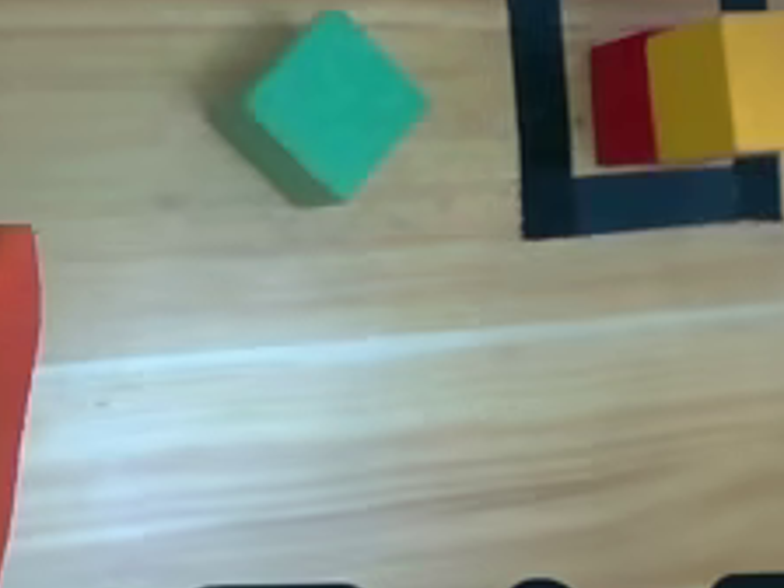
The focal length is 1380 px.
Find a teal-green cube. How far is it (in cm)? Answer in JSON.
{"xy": [316, 124], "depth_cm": 37.9}
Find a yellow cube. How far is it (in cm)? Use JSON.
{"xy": [736, 82], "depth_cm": 38.1}
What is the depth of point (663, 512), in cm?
45.3
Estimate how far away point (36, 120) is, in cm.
39.3
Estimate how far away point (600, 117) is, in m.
0.45
